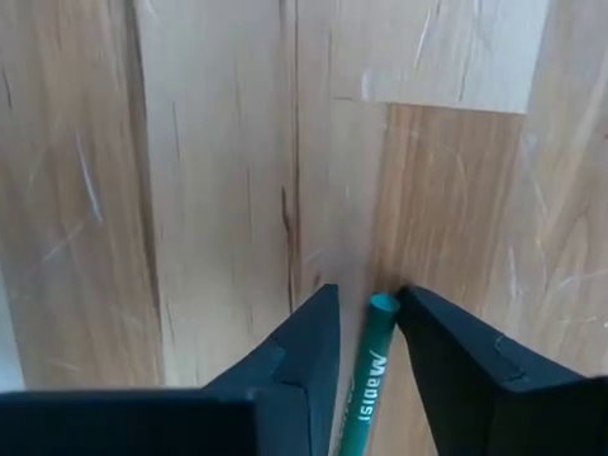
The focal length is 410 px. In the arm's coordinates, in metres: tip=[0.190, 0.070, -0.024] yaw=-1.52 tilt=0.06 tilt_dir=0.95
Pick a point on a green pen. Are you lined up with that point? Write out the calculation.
Green pen: at (370, 367)
Going straight down, the gripper lands at: (375, 299)
Error right in the picture ~ -0.001 m
Error up in the picture ~ -0.016 m
Picture right, in the arm's axes = (cos(yaw), sin(yaw)) = (cos(-1.52), sin(-1.52)) = (0.051, -0.999)
Picture up, in the arm's axes = (-sin(yaw), cos(yaw)) = (0.999, 0.051)
Move = error right * picture right + error up * picture up = -0.001 * (0.051, -0.999) + (-0.016) * (0.999, 0.051) = (-0.016, 0.000) m
Goal = tip + move = (0.190, 0.070) + (-0.016, 0.000) = (0.174, 0.070) m
Distance to move = sqrt((-0.016)**2 + 0.000**2) = 0.016 m
Lined up (within 0.02 m)? 0.016 < 0.02, so yes
